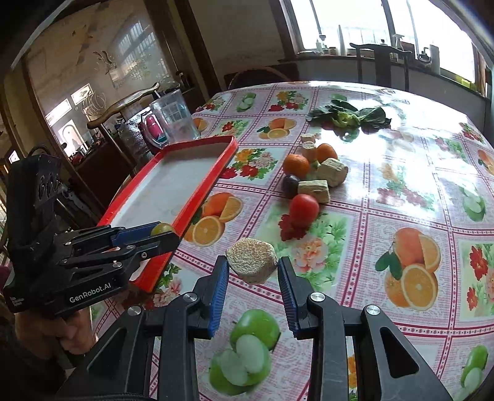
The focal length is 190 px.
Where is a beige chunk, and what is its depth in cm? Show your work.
Location: (253, 258)
Edges: (237, 240), (268, 277)
Size in the image = sqrt((268 - 237)^2 + (277 - 240)^2) = 48 px
True size ≈ 3.2 cm
Distance from the camera = focal length * true size / size in the image = 190 * 3.2 / 48 = 12.7 cm
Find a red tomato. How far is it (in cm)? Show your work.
Location: (304, 208)
Edges: (304, 194), (304, 227)
Size in the image = 227 - 194 = 33 px
True size ≈ 3.4 cm
Distance from the camera = focal length * true size / size in the image = 190 * 3.4 / 33 = 19.6 cm
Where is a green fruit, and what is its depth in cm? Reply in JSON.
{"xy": [256, 322], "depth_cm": 14.6}
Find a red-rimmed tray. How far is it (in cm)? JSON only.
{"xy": [172, 185], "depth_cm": 33.1}
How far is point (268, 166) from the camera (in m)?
0.29
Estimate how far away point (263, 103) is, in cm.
44.2
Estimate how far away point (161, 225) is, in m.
0.17
